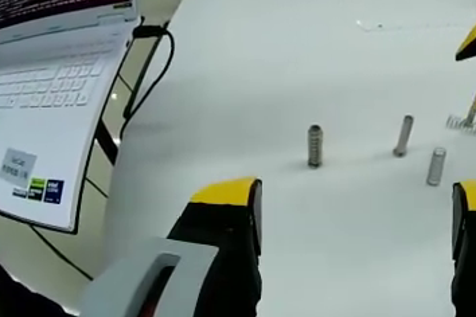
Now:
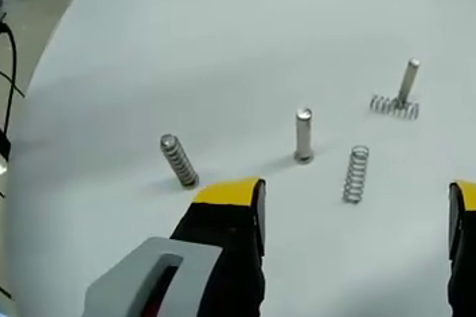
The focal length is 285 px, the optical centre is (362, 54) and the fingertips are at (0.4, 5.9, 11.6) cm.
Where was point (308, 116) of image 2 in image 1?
[410, 121]
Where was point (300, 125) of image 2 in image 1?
[404, 127]
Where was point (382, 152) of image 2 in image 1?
[454, 155]
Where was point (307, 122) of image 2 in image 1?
[409, 125]
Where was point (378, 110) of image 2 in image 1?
[452, 126]
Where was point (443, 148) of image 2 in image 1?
out of view
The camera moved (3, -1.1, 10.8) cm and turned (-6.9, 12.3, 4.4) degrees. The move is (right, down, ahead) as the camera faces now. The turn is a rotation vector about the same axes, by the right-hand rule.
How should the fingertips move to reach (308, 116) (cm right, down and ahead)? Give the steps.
Same point in image 1: (410, 121)
Lens distortion: too large to triangulate
Estimated depth: about 19.9 cm
Right of the camera = (x - centre x) * depth / focal length = (308 - 362) * 19.9 / 285 = -3.8 cm
Down from the camera = (y - centre y) * depth / focal length = (116 - 54) * 19.9 / 285 = 4.3 cm
Offset = (right, down, depth) - fingertips = (-3.8, 4.3, 19.9) - (0.4, 5.9, 11.6) = (-4.2, -1.6, 8.3) cm
Between the fingers? no
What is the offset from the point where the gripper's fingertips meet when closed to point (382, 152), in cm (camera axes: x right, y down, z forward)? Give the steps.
Same point in image 1: (454, 155)
Lens distortion: too large to triangulate
Estimated depth: about 25.0 cm
Right of the camera: about 1.8 cm
Down from the camera: about 9.0 cm
Offset = (right, down, depth) - fingertips = (1.8, 9.0, 25.0) - (0.4, 5.9, 11.6) = (1.4, 3.1, 13.4) cm
Between the fingers? no
